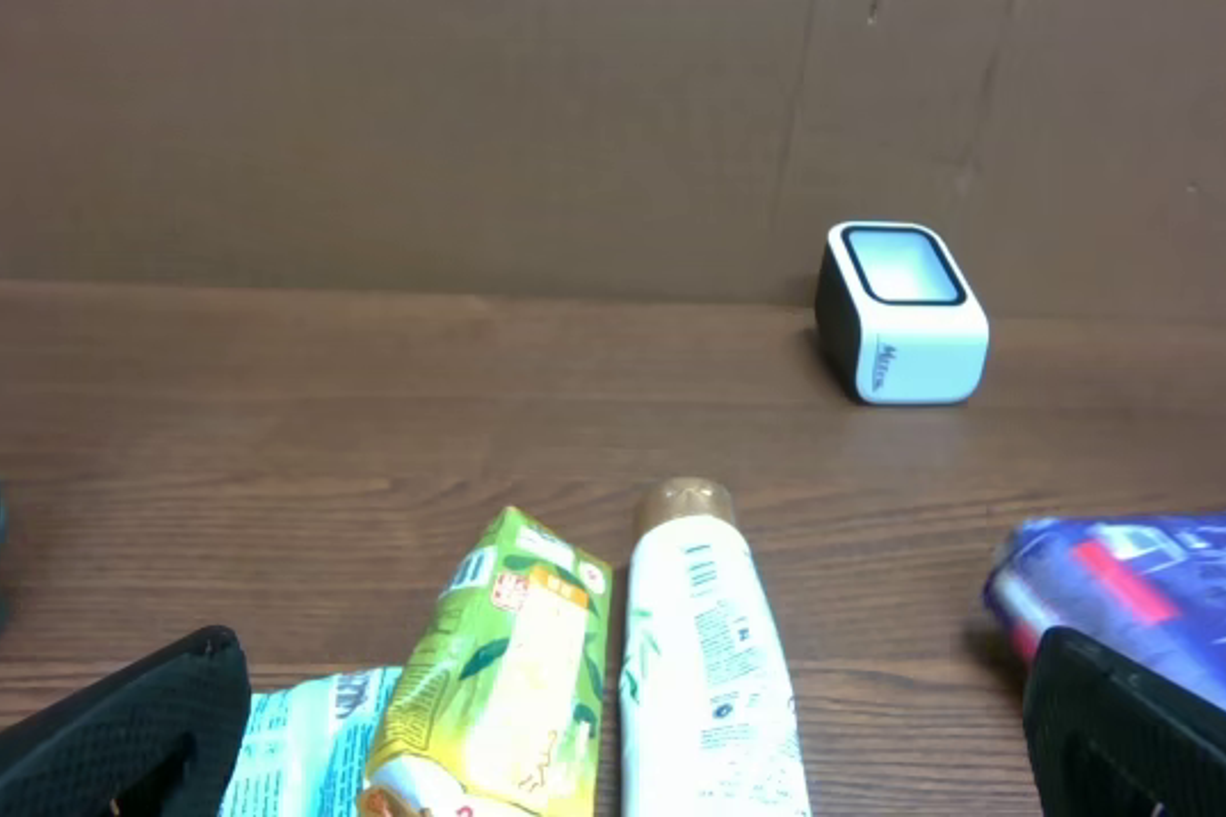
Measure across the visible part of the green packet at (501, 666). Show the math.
True size ≈ 6.5 cm
Opposite edges: (411, 659), (602, 674)
Size in the image = √((602 - 411)² + (674 - 659)²) = 192 px
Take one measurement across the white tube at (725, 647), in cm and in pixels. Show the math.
True size ≈ 5.6 cm
Opposite edges: (627, 651), (780, 645)
Size in the image = √((780 - 627)² + (651 - 645)²) = 153 px
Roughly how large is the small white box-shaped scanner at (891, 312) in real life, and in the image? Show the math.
True size ≈ 11.0 cm
Opposite edges: (816, 312), (982, 312)
Size in the image = 982 - 816 = 166 px
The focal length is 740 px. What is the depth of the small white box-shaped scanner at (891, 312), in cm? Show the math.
Distance = focal length × true size / size in the image = 740 × 11.0 / 166 = 49.0 cm
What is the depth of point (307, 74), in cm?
54.3
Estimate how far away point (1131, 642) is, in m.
0.262
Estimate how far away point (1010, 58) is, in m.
0.547
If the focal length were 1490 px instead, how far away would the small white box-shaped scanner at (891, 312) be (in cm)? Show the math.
Distance = focal length × true size / size in the image = 1490 × 11.0 / 166 = 98.7 cm
